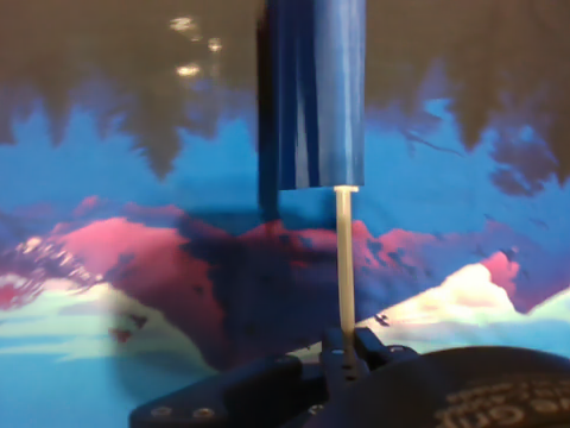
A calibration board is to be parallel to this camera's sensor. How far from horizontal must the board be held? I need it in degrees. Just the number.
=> 14
